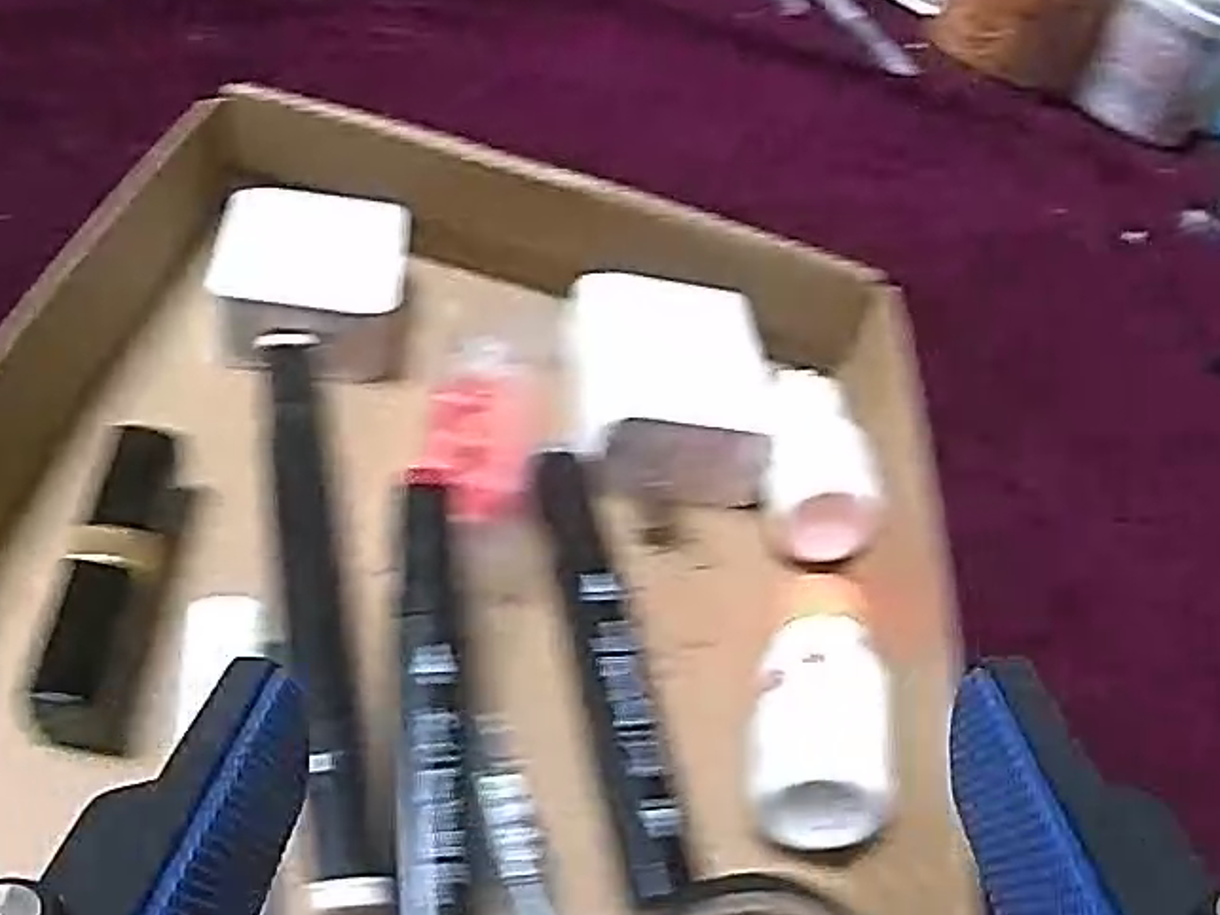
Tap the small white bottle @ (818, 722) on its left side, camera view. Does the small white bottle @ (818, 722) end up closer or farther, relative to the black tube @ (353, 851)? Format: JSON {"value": "farther"}
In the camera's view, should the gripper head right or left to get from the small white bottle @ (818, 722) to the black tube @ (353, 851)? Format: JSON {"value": "left"}
